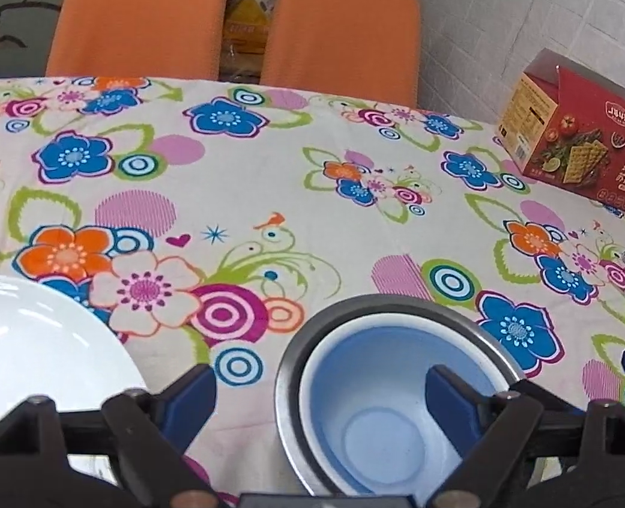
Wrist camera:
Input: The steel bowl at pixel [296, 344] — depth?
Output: 213 millimeters, roughly.
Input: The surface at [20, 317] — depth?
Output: 193 millimeters, roughly.
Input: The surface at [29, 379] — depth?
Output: 192 millimeters, roughly.
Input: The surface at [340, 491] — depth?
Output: 159 millimeters, roughly.
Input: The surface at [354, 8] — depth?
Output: 894 millimeters, roughly.
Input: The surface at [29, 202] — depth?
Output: 298 millimeters, roughly.
